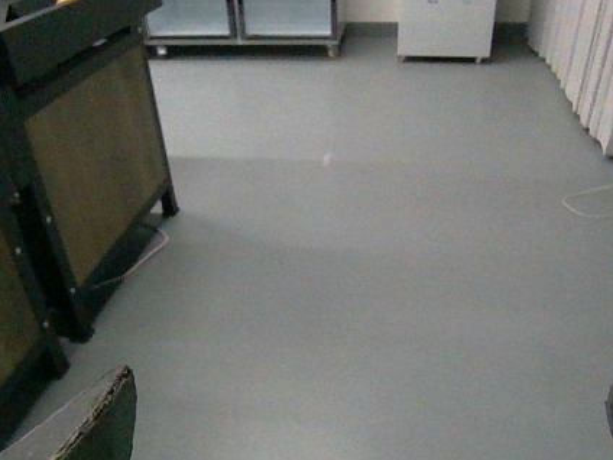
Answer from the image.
> In this picture, how far from the camera is the spot at (25, 443)?
around 7.7cm
> In this picture, how far from the camera is the spot at (113, 440)?
around 8.8cm
> In this picture, how far from the camera is the spot at (64, 255)?
around 123.7cm
